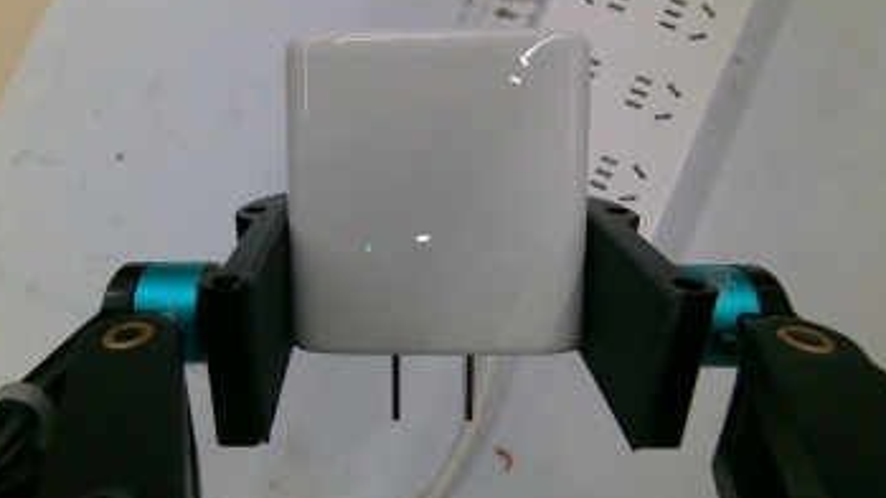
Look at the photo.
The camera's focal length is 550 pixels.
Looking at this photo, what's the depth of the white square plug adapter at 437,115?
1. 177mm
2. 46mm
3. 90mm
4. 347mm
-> 3
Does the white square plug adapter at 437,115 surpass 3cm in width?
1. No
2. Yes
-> 2
